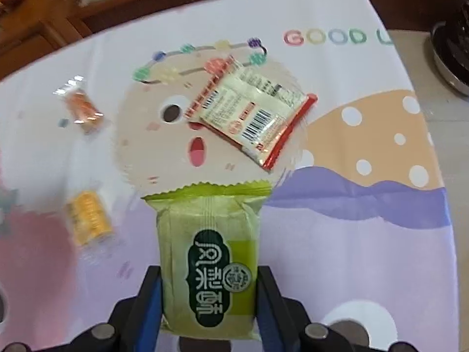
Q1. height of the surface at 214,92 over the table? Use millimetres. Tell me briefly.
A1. Measured up from the table, the surface at 214,92 is at 16 mm.

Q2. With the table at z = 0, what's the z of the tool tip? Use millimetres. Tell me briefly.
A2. The fingertips are 83 mm off the table.

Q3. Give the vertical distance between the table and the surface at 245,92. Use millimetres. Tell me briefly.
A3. Relative to the table, the height of the surface at 245,92 is 15 mm.

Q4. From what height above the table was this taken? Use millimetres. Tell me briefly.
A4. The lens's height over the table is 213 mm.

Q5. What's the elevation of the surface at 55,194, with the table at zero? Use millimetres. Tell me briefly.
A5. Measured up from the table, the surface at 55,194 is at 0 mm.

